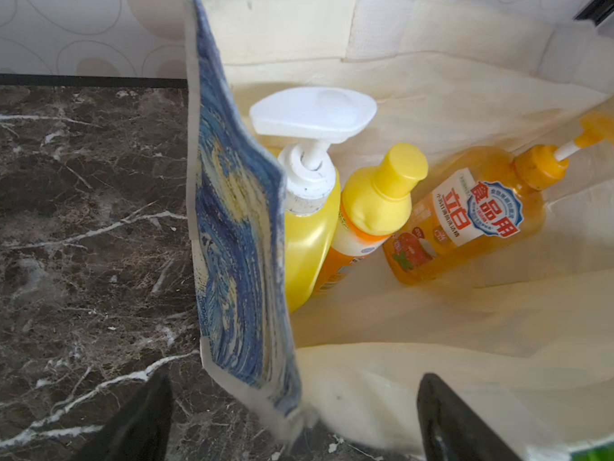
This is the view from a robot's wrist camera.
[request] Please report the distance between the lens and the big yellow bottle located at [479, 203].
[reply] 29.3 cm
[request] Say how far the tool tip is from the yellow cap located at [401, 171].
[reply] 13.8 cm
[request] How far must the end effector travel sideways and vertically to aim directly at the yellow dish soap bottle located at [317, 114]?
[reply] 0.9 cm right, then 6.7 cm up
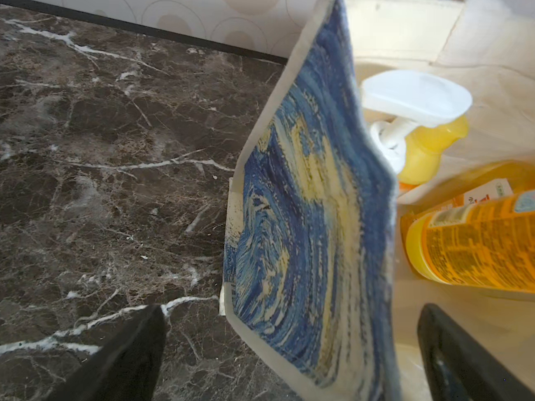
[request] Please report the distance between the lens and the white pump located at [424, 99].
[reply] 11.7 cm
[request] How far must the end effector travel sideways and vertically to aim directly at the white pump located at [424, 99]?
[reply] 5.6 cm right, then 5.8 cm up
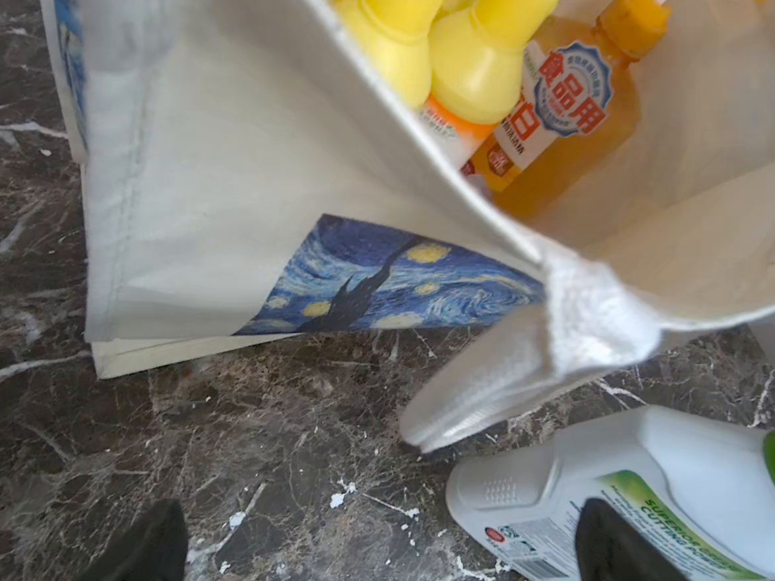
[request] Please report the distance between the lens and the canvas bag located at [282, 212].
[reply] 12.5 cm
[request] How far must the end effector travel sideways and vertically to aim directly at the canvas bag located at [282, 212]?
[reply] 2.8 cm left, then 4.6 cm up
